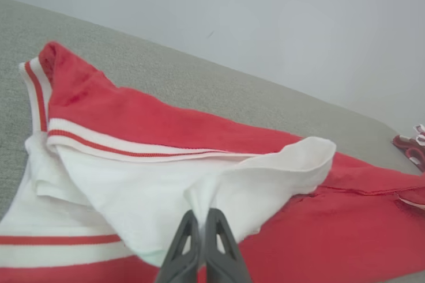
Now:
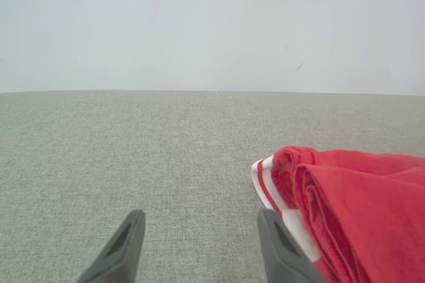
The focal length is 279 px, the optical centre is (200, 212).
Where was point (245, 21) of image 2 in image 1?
out of view
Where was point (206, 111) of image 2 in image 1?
[104, 50]
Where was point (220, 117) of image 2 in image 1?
[119, 60]
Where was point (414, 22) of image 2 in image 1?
[306, 31]
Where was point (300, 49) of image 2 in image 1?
[209, 21]
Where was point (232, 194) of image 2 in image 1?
hidden
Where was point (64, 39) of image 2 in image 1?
out of view
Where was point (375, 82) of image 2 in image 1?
[266, 75]
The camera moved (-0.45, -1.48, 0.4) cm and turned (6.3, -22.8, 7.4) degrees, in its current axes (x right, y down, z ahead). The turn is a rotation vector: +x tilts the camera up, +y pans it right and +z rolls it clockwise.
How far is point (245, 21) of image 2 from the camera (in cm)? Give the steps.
Same point in image 1: out of view, so can't triangulate
Depth ≈ 51.8 cm
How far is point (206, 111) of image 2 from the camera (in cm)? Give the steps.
Same point in image 1: (104, 50)
Lens distortion: too large to triangulate
Depth ≈ 32.9 cm
